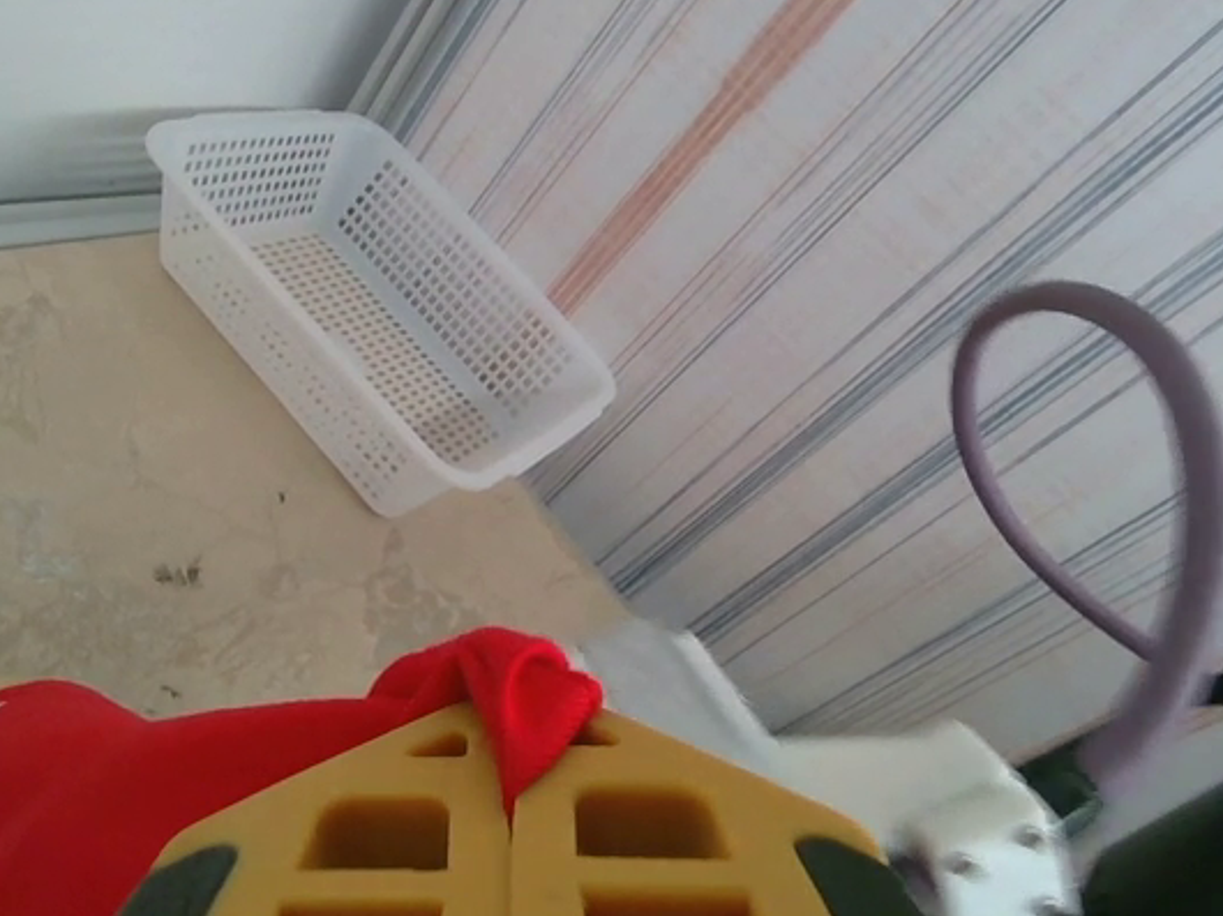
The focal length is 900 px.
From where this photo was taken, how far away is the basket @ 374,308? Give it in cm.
81.3 cm

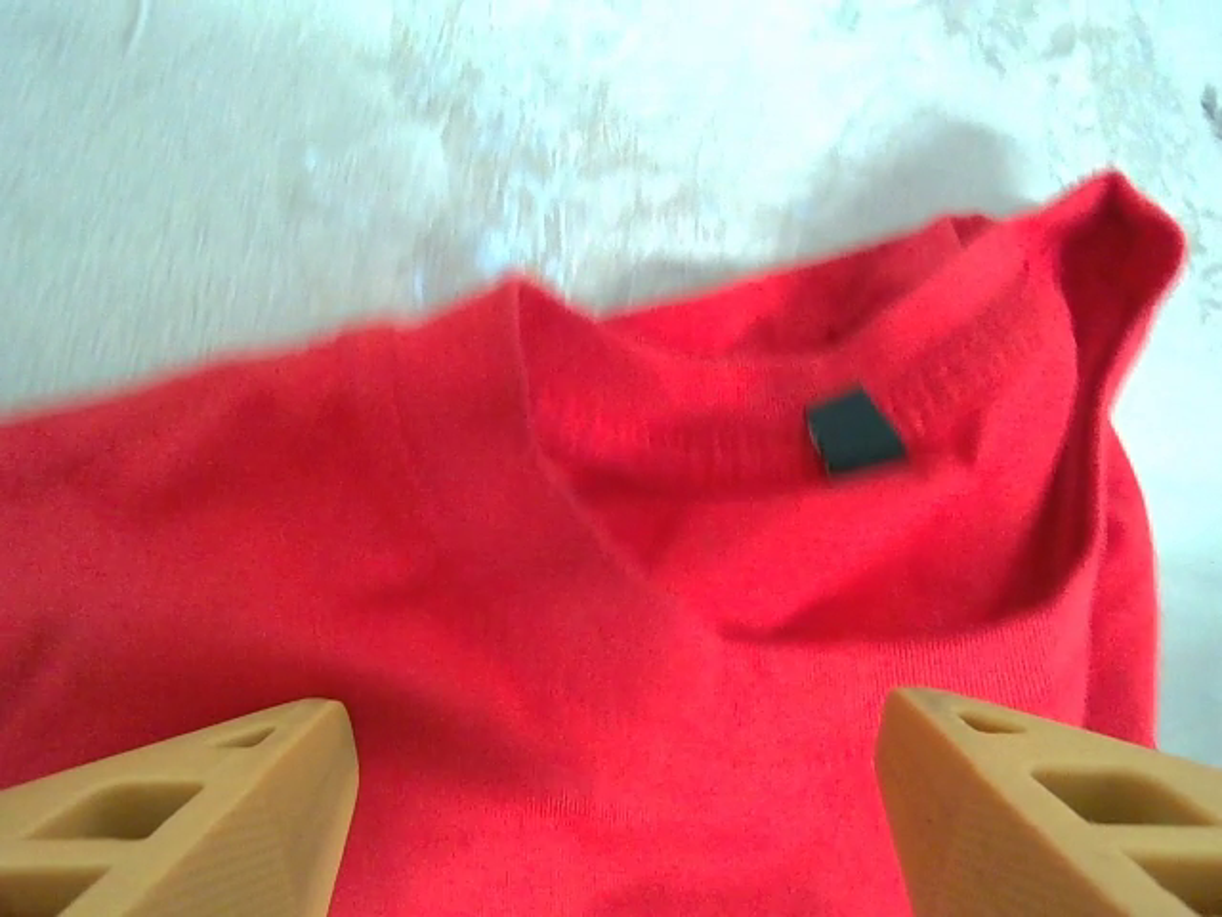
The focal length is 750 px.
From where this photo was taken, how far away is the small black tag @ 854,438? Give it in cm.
14.0 cm

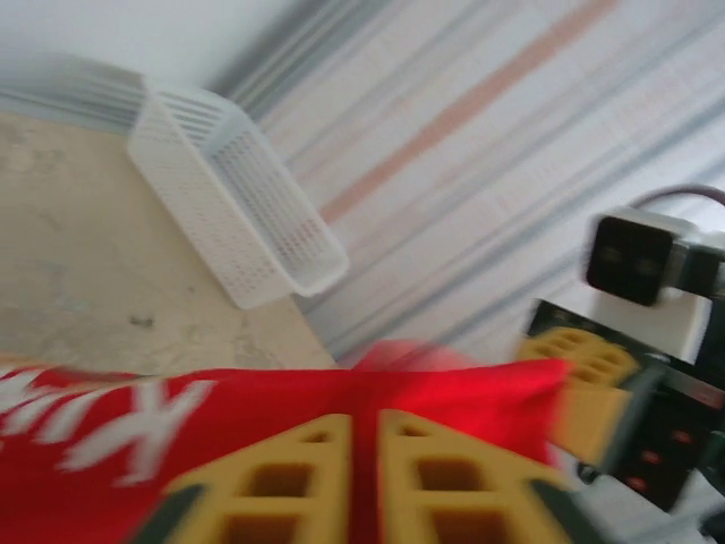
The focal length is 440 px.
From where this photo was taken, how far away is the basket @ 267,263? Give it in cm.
54.0 cm

